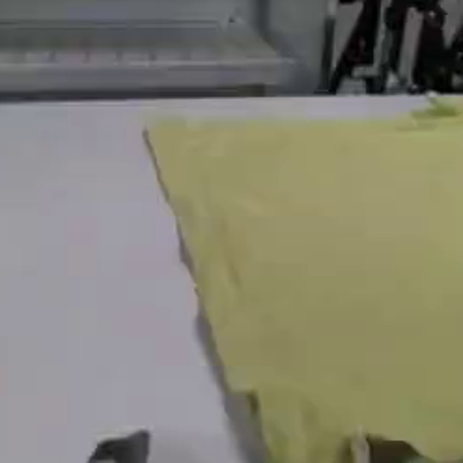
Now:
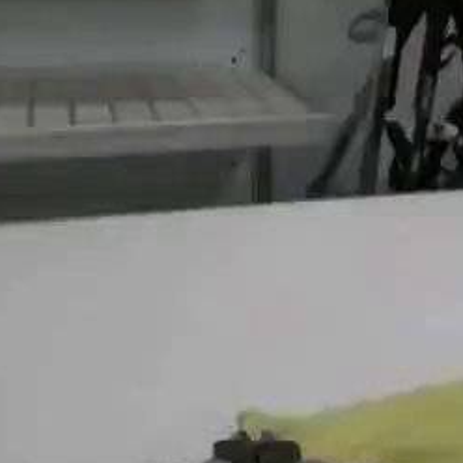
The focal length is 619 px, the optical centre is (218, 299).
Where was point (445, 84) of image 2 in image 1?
[406, 39]
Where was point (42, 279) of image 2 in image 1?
[37, 125]
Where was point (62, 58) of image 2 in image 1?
[86, 15]
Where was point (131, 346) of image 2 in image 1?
[82, 152]
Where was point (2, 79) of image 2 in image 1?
[35, 30]
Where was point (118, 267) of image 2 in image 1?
[86, 122]
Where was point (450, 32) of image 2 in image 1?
out of view
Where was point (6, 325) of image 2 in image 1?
[12, 142]
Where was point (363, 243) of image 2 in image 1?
[250, 116]
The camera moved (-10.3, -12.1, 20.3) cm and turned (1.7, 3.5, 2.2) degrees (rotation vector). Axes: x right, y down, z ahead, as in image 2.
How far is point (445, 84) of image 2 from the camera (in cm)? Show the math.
Match in image 1: (406, 39)
Lens distortion: small
With the camera's turn undone = (406, 39) rotated by (-1.7, -3.5, -2.2) degrees = (354, 58)
Disparity in x = 354 − 445 = -91 px
Pixels from centre = 354 − 218 = 136 px
Depth = (focal length × move right − pixels from centre × move ahead) ÷ disparity = (619 × (-10.3) − 136 × 20.3) ÷ (-91) = (-6375.7 − 2760.8) ÷ (-91) = -9136.5 ÷ (-91) = 100.4 cm
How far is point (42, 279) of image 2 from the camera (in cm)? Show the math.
Match in image 1: (37, 125)
Lens distortion: small
With the camera's turn undone = (37, 125) rotated by (-1.7, -3.5, -2.2) degrees = (-10, 149)
Disparity in y = 149 − 279 = -130 px
Pixels from centre = 149 − 299 = -150 px
Depth = (focal length × move down − pixels from centre × move ahead) ÷ disparity = (619 × (-12.1) − (-150) × 20.3) ÷ (-130) = (-7489.9 − (-3045)) ÷ (-130) = -4444.9 ÷ (-130) = 34.2 cm
